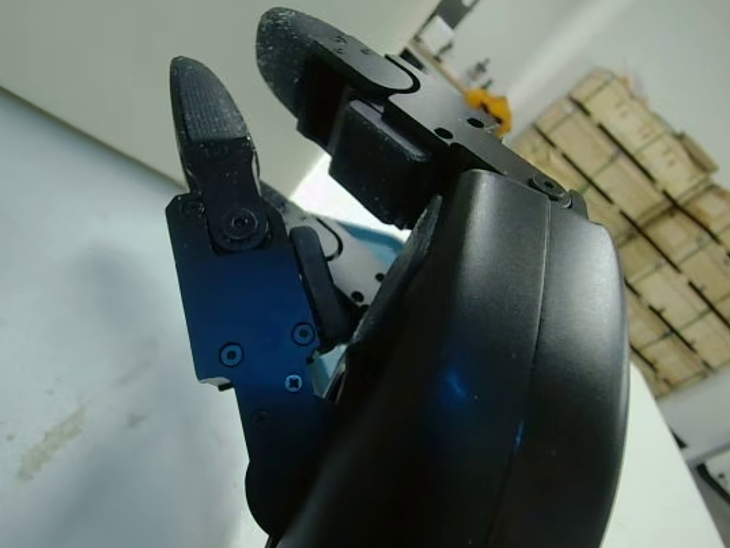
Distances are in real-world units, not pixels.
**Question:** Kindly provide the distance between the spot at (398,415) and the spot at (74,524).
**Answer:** 121 millimetres

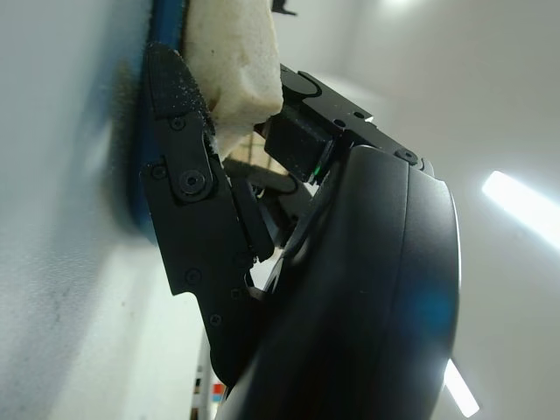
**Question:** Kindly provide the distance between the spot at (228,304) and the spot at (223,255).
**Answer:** 14 millimetres

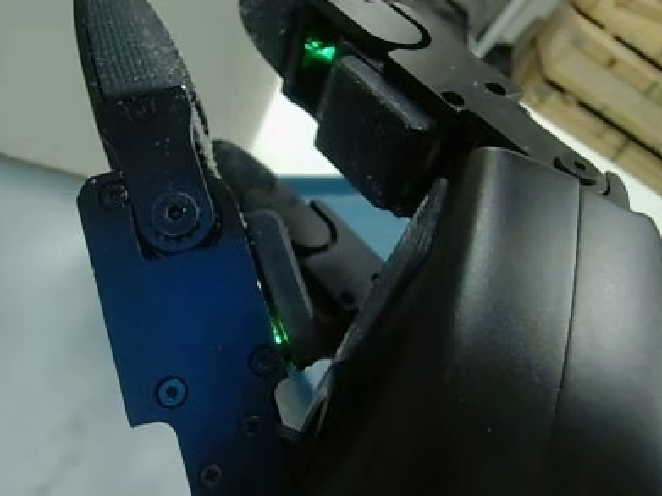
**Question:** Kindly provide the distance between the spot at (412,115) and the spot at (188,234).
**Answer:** 45 millimetres

